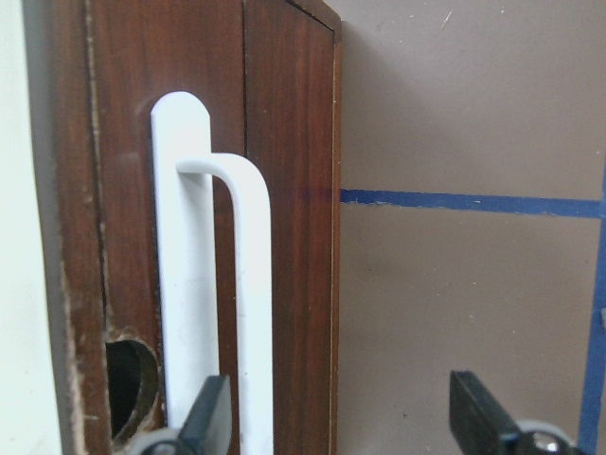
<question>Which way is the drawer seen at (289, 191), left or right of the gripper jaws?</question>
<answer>left</answer>
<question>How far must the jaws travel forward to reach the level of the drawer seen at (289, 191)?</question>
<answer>about 0.087 m</answer>
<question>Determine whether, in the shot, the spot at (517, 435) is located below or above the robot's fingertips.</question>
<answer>below</answer>
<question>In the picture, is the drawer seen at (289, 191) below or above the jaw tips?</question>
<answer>above</answer>
